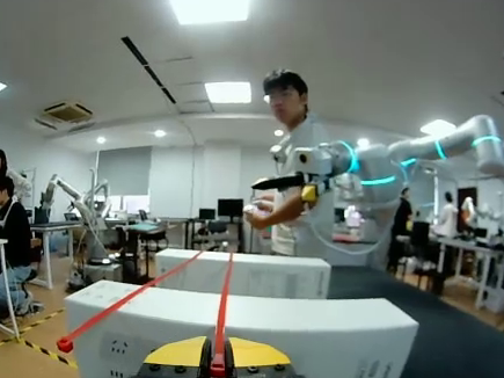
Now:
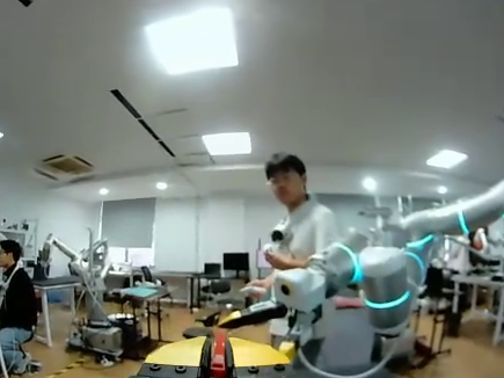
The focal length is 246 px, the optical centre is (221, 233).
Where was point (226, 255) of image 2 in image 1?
[221, 201]
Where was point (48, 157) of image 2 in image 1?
[49, 106]
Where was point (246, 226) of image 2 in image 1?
[241, 174]
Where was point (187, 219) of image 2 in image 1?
[183, 167]
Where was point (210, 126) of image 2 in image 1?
[213, 75]
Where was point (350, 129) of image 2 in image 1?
[347, 87]
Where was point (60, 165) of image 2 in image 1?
[61, 114]
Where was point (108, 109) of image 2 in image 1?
[115, 56]
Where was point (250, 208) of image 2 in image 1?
[247, 157]
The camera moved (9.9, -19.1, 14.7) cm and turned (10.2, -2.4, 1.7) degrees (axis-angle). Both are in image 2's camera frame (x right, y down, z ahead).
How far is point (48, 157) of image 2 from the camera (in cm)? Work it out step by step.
Match in image 1: (49, 106)
Lens distortion: too large to triangulate
Depth by eye ≈ 297.2 cm
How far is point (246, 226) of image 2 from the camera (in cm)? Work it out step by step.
Match in image 1: (241, 174)
Lens distortion: small
Corrected for the turn = (241, 174) rotated by (-10.2, 2.4, -1.7) degrees = (250, 218)
Shift in y = 218 - 226 = -8 px, too small to triangulate
Depth by eye ≈ 507.2 cm
